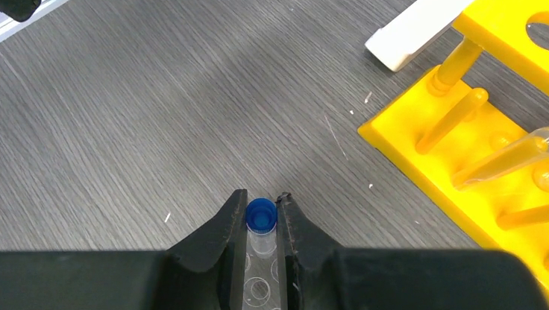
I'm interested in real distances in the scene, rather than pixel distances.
Calculate the distance from the spot at (x=417, y=176) to the spot at (x=10, y=220). Answer in a sentence. The estimated distance from the spot at (x=10, y=220) to the spot at (x=417, y=176) is 278 millimetres.
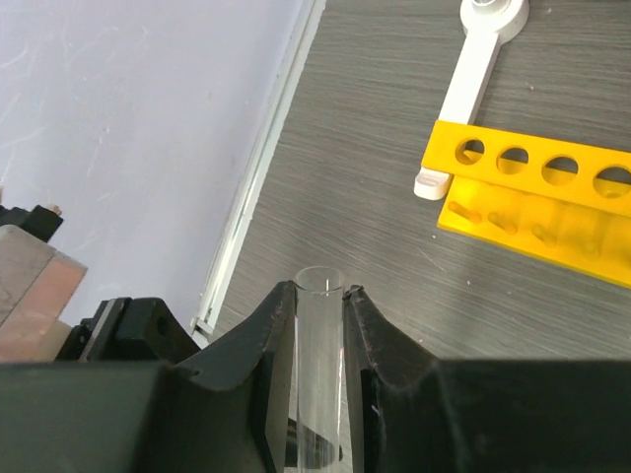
Calculate the distance from the spot at (x=243, y=44) to the spot at (x=271, y=453). Answer in a sentence. The estimated distance from the spot at (x=271, y=453) to the spot at (x=243, y=44) is 568 millimetres.
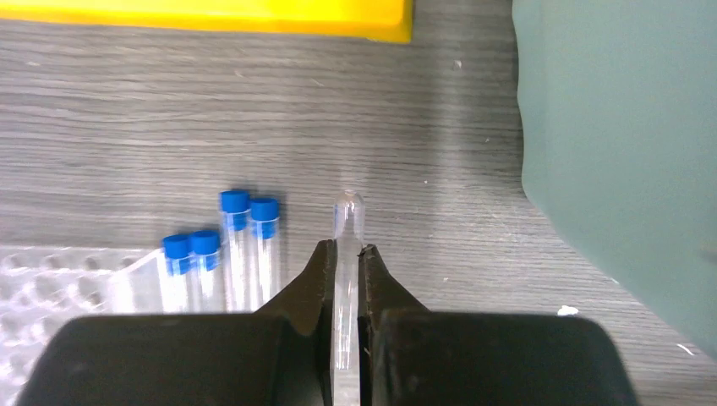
Calculate the distance from the spot at (x=117, y=373) to the spot at (x=41, y=128). Answer in a sentence. The estimated distance from the spot at (x=41, y=128) to the spot at (x=117, y=373) is 193 millimetres.
